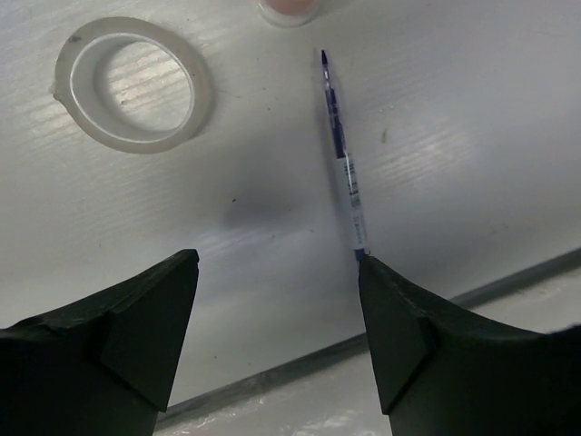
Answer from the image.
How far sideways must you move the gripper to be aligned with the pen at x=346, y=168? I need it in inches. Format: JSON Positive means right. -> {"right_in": 1.3}
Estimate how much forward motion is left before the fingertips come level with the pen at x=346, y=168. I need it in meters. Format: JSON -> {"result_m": 0.047}
